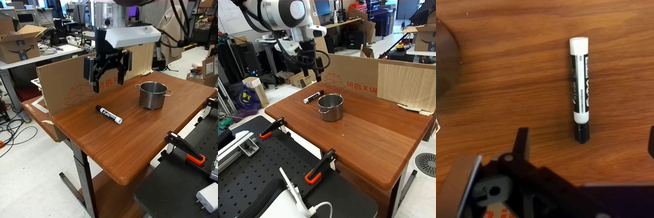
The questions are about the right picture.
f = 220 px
The estimated length of the marker near (580, 89) is 0.125 meters.
In reality, the marker near (580, 89) is 0.019 meters wide.
Measured from the camera, the marker near (580, 89) is 0.246 meters away.
